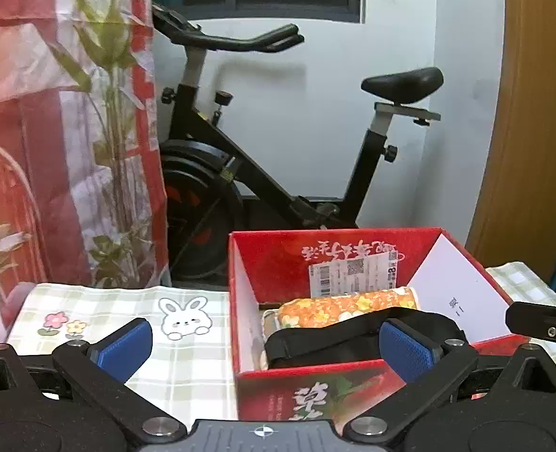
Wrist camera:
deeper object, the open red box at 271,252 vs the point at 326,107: The point at 326,107
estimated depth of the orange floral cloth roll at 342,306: 0.405 m
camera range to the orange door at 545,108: 0.599 m
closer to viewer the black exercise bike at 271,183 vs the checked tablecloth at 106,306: The checked tablecloth
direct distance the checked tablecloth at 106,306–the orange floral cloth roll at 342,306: 0.352 m
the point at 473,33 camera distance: 0.828 m
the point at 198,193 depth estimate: 1.126 m
